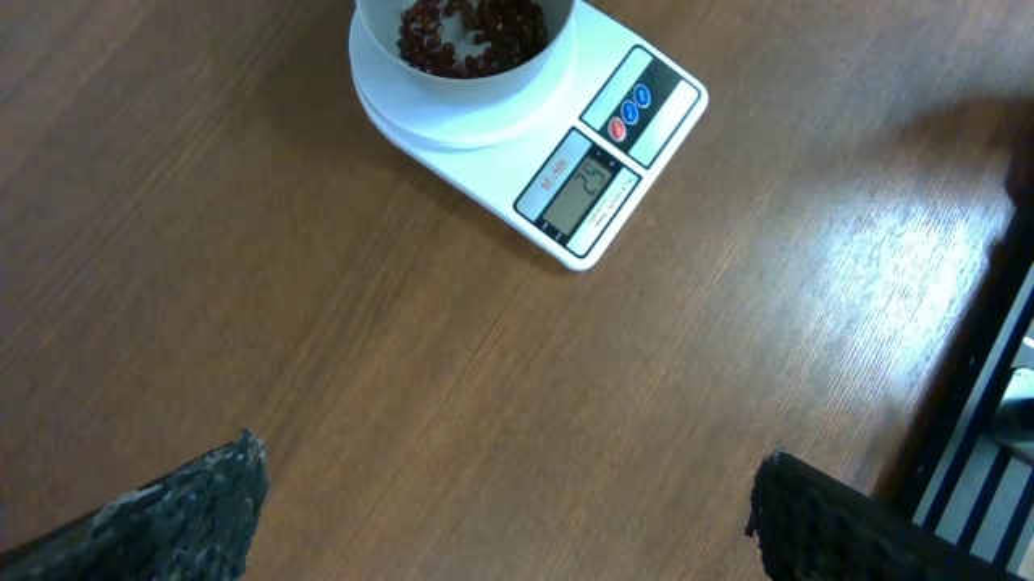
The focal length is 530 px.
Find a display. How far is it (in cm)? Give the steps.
Position in the image: (587, 184)
Edge pixels: (555, 227), (601, 165)
Apparent size = √((601 − 555)² + (227 − 165)²) = 77 px
Real size ≈ 5.0 cm
Distance = focal length × real size ÷ apparent size = 530 × 5.0 ÷ 77 = 34.4 cm
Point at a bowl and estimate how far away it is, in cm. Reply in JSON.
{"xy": [501, 86], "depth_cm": 29.2}
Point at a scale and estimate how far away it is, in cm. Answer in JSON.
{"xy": [558, 152], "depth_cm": 33.0}
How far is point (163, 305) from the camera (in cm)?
33.6
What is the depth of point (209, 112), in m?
0.362
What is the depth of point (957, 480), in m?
0.297
